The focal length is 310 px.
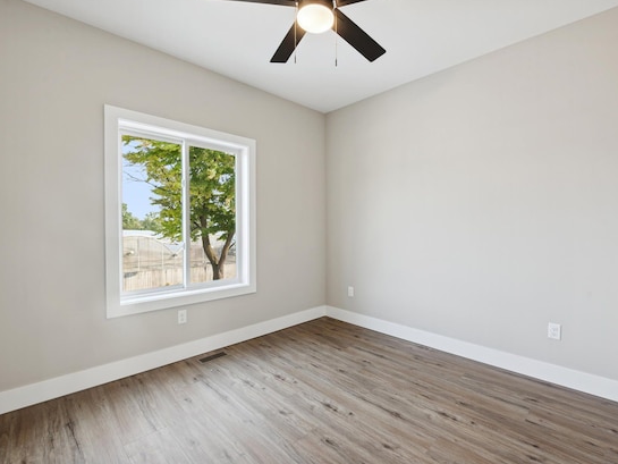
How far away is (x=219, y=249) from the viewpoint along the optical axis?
11.3ft

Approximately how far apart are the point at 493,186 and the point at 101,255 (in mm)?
3402

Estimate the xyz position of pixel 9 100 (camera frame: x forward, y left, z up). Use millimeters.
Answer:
(2187, 2028, 893)

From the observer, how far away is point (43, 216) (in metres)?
2.31

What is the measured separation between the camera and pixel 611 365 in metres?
2.17

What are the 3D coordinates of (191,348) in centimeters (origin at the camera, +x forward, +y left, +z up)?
(302, 113, -113)

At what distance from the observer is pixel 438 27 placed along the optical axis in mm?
2427

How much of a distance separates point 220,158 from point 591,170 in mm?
3325

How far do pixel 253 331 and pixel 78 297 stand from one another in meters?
1.68

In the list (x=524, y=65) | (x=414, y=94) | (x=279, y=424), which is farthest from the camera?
(x=414, y=94)

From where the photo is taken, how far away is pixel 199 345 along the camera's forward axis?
3.08 m

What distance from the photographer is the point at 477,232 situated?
286cm

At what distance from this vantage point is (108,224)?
256 cm

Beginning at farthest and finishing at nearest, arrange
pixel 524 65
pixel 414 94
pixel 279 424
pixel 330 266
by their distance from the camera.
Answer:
pixel 330 266, pixel 414 94, pixel 524 65, pixel 279 424

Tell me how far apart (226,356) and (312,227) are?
1.91 m

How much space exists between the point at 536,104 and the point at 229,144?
2.87 meters

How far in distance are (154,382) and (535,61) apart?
13.4ft

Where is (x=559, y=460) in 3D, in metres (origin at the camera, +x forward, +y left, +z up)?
(1.63, -1.37, -1.25)

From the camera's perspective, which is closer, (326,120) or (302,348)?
(302,348)

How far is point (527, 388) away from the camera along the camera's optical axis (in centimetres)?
235

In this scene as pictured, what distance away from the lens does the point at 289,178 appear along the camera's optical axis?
12.8 ft

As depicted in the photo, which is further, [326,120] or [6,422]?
[326,120]

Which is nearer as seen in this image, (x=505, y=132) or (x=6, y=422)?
(x=6, y=422)
